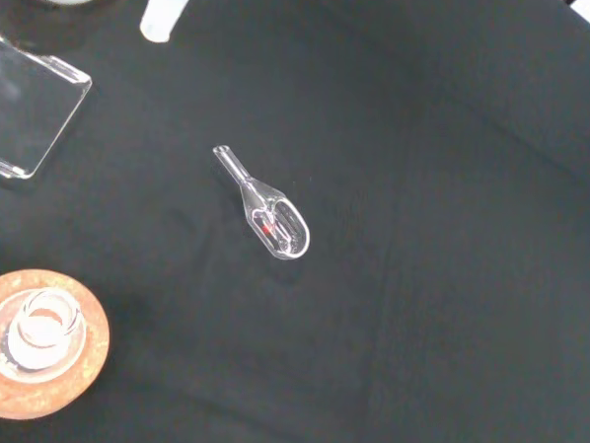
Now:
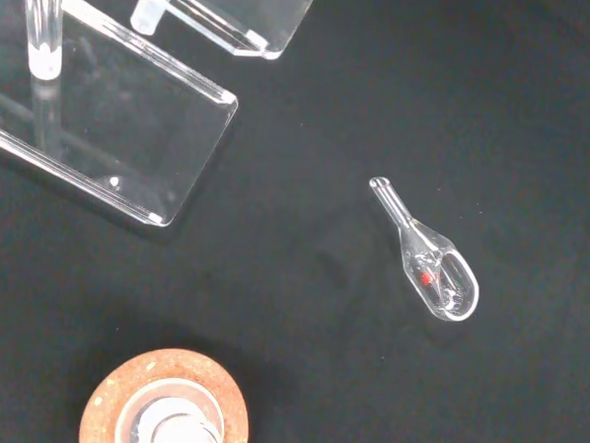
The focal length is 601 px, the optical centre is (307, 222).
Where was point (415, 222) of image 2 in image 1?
[253, 180]
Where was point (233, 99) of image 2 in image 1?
[87, 78]
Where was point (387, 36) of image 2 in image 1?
[223, 37]
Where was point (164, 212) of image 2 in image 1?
[26, 166]
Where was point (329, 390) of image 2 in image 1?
[183, 315]
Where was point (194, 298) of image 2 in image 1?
[57, 239]
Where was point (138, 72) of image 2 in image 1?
[0, 54]
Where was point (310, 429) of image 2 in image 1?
[168, 347]
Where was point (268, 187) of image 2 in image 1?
[123, 151]
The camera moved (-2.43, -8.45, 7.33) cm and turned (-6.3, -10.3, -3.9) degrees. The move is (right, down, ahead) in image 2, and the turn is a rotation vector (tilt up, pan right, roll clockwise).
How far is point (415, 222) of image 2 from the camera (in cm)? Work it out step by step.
In image 1: (253, 180)
Lens distortion: small
Without the rotation = (253, 180) rotated by (6.3, 10.3, 3.9) degrees = (367, 113)
Parallax in y = 113 − 222 = -109 px
Pixels from centre = 113 − 222 = -109 px
Depth = (focal length × move down − pixels from centre × move ahead) ÷ parallax = (601 × (-8.45) − (-109) × 7.33) ÷ (-109) = (-5078.45 − (-798.97)) ÷ (-109) = -4279.48 ÷ (-109) = 39.3 cm
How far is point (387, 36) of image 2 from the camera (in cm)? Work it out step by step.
In image 1: (223, 37)
Lens distortion: small
Without the rotation = (223, 37) rotated by (6.3, 10.3, 3.9) degrees = (346, -38)
Parallax in y = -38 − 36 = -74 px
Pixels from centre = -38 − 222 = -260 px
Depth = (focal length × move down − pixels from centre × move ahead) ÷ parallax = (601 × (-8.45) − (-260) × 7.33) ÷ (-74) = (-5078.45 − (-1905.8)) ÷ (-74) = -3172.65 ÷ (-74) = 42.9 cm
